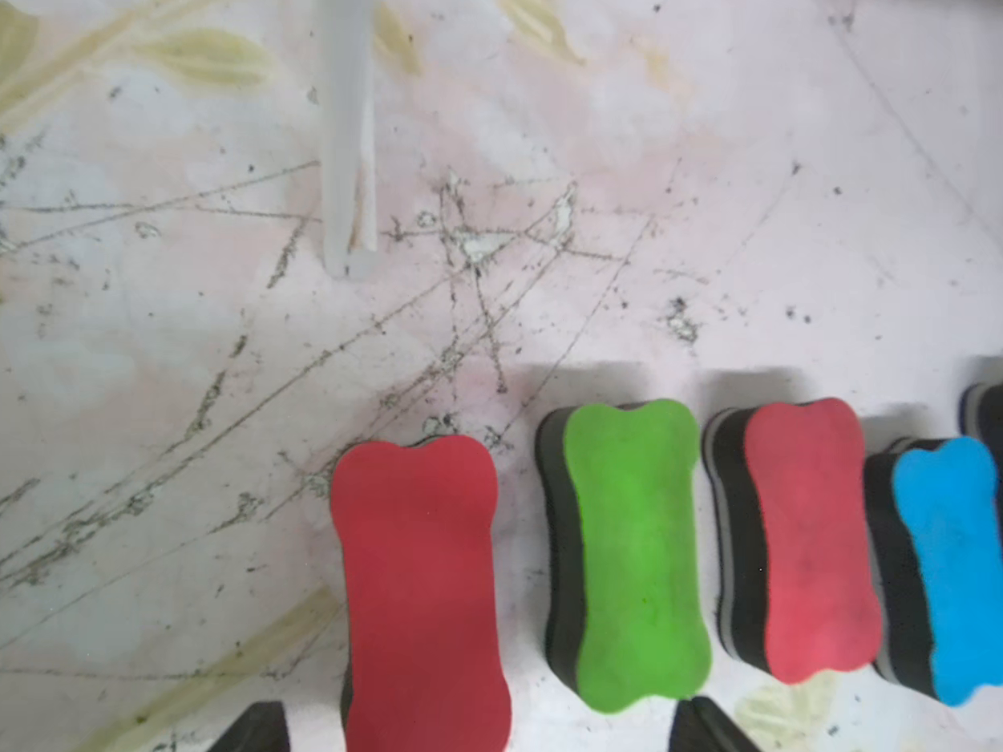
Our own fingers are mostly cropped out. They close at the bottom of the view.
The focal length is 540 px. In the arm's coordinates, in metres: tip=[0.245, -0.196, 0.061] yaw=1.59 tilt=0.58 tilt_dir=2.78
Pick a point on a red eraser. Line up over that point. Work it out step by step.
Red eraser: pixel (412, 499)
Where the gripper would land: (451, 674)
Error right in the image ~ -0.009 m
Error up in the image ~ 0.036 m
Image right, in the arm's axes = (cos(yaw), sin(yaw)) = (cos(1.59), sin(1.59)) = (-0.019, 1.000)
Image up, in the arm's axes = (-sin(yaw), cos(yaw)) = (-1.000, -0.019)
Move = error right * image right + error up * image up = -0.009 * (-0.019, 1.000) + 0.036 * (-1.000, -0.019) = (-0.036, -0.010) m
Goal = tip + move = (0.245, -0.196) + (-0.036, -0.010) = (0.209, -0.206) m
Length of the move = sqrt((-0.036)**2 + (-0.010)**2) = 0.037 m
Already lined up (within 0.02 m)? 0.037 >= 0.02, so no
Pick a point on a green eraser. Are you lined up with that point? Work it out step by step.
Green eraser: pixel (626, 643)
Where the gripper would land: (451, 674)
Error right in the image ~ 0.043 m
Error up in the image ~ 0.003 m
Image right, in the arm's axes = (cos(yaw), sin(yaw)) = (cos(1.59), sin(1.59)) = (-0.019, 1.000)
Image up, in the arm's axes = (-sin(yaw), cos(yaw)) = (-1.000, -0.019)
Move = error right * image right + error up * image up = 0.043 * (-0.019, 1.000) + 0.003 * (-1.000, -0.019) = (-0.004, 0.043) m
Goal = tip + move = (0.245, -0.196) + (-0.004, 0.043) = (0.241, -0.153) m
Length of the move = sqrt((-0.004)**2 + 0.043**2) = 0.043 m
Lined up (within 0.02 m)? 0.043 >= 0.02, so no
